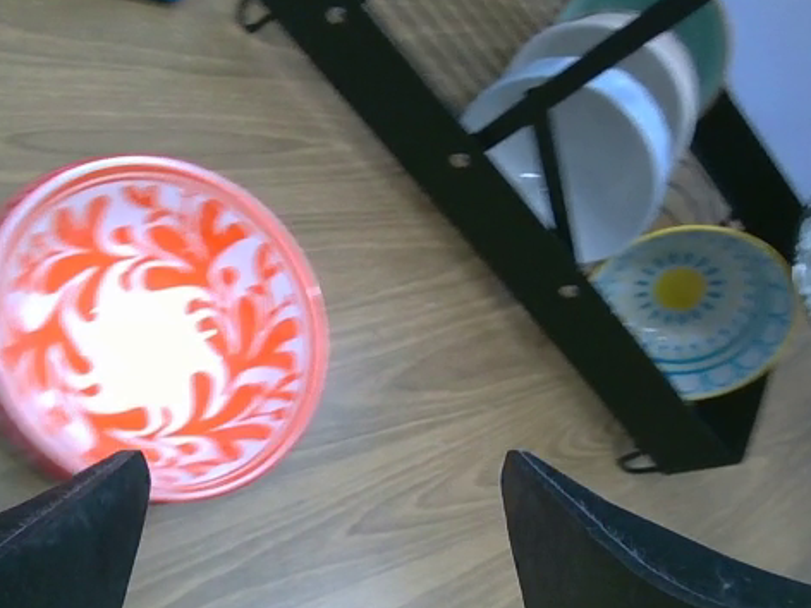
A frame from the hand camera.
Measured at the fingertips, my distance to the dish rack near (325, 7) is 278 mm.
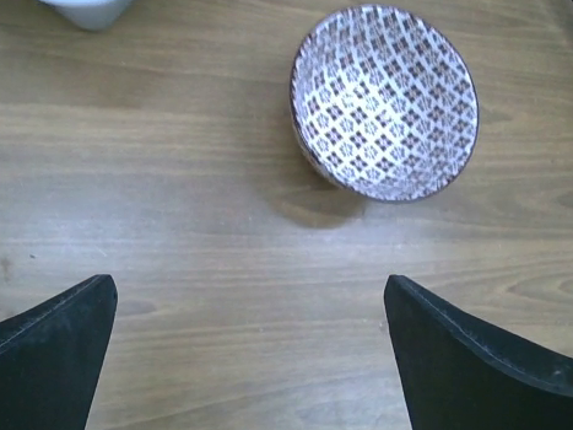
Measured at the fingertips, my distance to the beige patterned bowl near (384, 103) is 218 mm.
